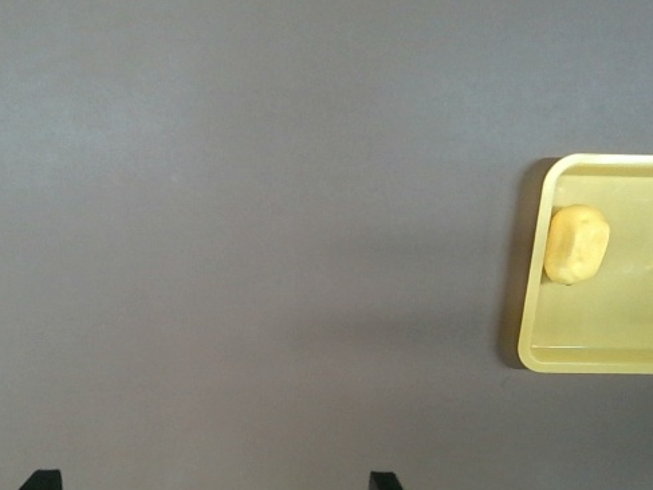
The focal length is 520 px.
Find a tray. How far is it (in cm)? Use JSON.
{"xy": [601, 336], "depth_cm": 65.2}
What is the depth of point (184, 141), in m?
0.587
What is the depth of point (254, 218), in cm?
60.9
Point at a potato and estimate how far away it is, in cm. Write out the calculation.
Pixel: (577, 243)
Edge pixels: (568, 285), (584, 206)
Apparent span = sqrt((584 - 568)^2 + (285 - 206)^2) = 81 px
Real span: about 9.0 cm
Distance from the camera = focal length * real span / apparent span = 520 * 9.0 / 81 = 57.8 cm
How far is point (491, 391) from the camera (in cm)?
66.3
